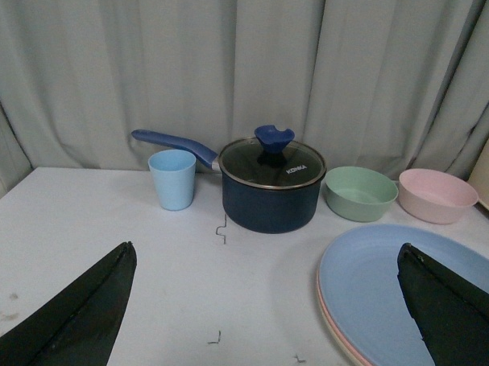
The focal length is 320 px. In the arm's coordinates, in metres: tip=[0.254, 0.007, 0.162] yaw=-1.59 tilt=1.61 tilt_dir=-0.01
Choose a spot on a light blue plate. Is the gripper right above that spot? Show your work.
Light blue plate: at (362, 297)
Going straight down, the gripper lands: below the image
Gap right in the image ≈ 0.160 m
Gap up in the image ≈ 0.197 m
Image right, in the arm's axes = (cos(yaw), sin(yaw)) = (cos(-1.59), sin(-1.59)) = (-0.019, -1.000)
Image up, in the arm's axes = (-sin(yaw), cos(yaw)) = (1.000, -0.019)
Move = gap right * image right + gap up * image up = 0.160 * (-0.019, -1.000) + 0.197 * (1.000, -0.019) = (0.194, -0.164) m
Goal = tip + move = (0.254, 0.007) + (0.194, -0.164) = (0.448, -0.157) m
Distance to move = sqrt(0.194^2 + (-0.164)^2) = 0.254 m
Lined up (within 0.02 m)? 0.254 >= 0.02, so no
